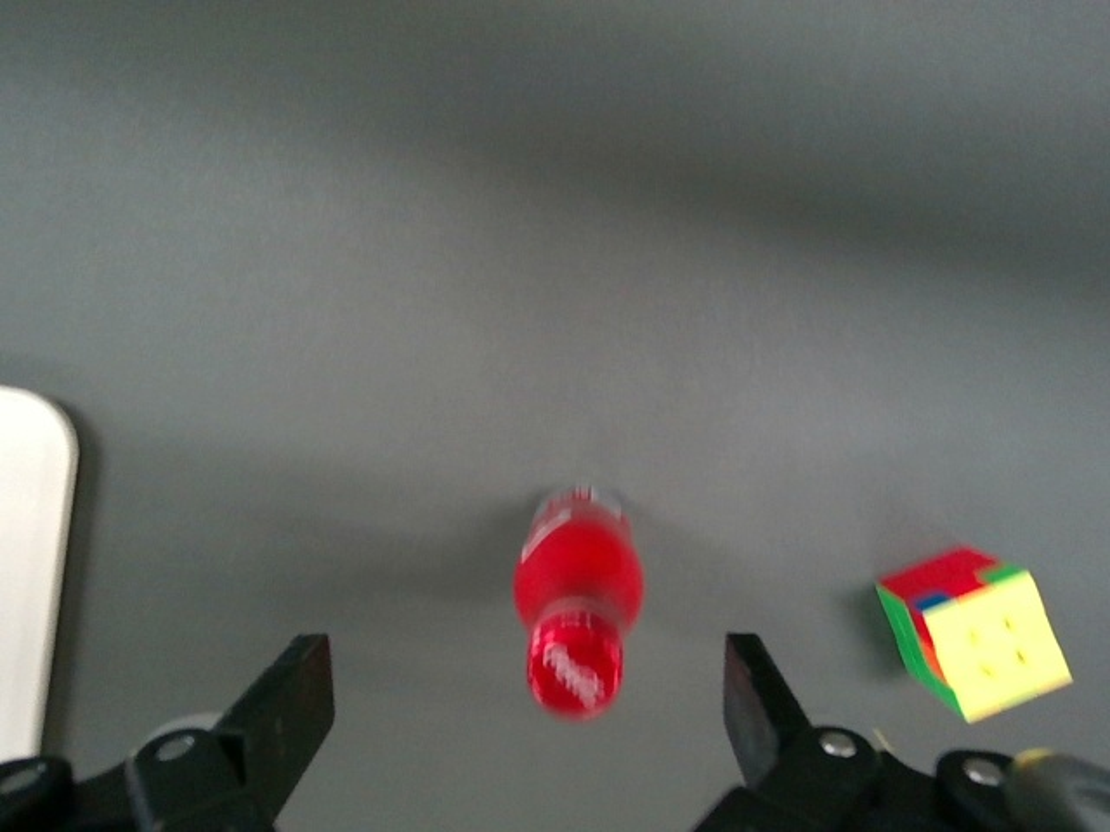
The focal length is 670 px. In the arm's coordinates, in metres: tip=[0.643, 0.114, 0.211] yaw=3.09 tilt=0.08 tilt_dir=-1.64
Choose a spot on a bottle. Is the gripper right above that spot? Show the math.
Bottle: pixel (581, 611)
Going straight down, the gripper lands at: (541, 529)
Offset right in the image ≈ 0.016 m
Offset up in the image ≈ -0.012 m
Image right, in the arm's axes = (cos(yaw), sin(yaw)) = (cos(3.09), sin(3.09)) = (-0.999, 0.052)
Image up, in the arm's axes = (-sin(yaw), cos(yaw)) = (-0.052, -0.999)
Move = offset right × image right + offset up × image up = 0.016 × (-0.999, 0.052) + (-0.012) × (-0.052, -0.999) = (-0.015, 0.013) m
New position = tip + move = (0.643, 0.114) + (-0.015, 0.013) = (0.628, 0.127) m
Length of the move = √((-0.015)² + 0.013²) = 0.01985 m
Lined up (within 0.02 m)? 0.01985 < 0.02, so yes
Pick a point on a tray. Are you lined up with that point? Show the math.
Tray: pixel (30, 581)
Going straight down, the gripper lands at: (541, 529)
Offset right in the image ≈ -0.295 m
Offset up in the image ≈ -0.047 m
Image right, in the arm's axes = (cos(yaw), sin(yaw)) = (cos(3.09), sin(3.09)) = (-0.999, 0.052)
Image up, in the arm's axes = (-sin(yaw), cos(yaw)) = (-0.052, -0.999)
Move = offset right × image right + offset up × image up = -0.295 × (-0.999, 0.052) + (-0.047) × (-0.052, -0.999) = (0.297, 0.032) m
New position = tip + move = (0.643, 0.114) + (0.297, 0.032) = (0.940, 0.146) m
Length of the move = √(0.297² + 0.032²) = 0.299 m
Lined up (within 0.02 m)? 0.299 ≥ 0.02, so no
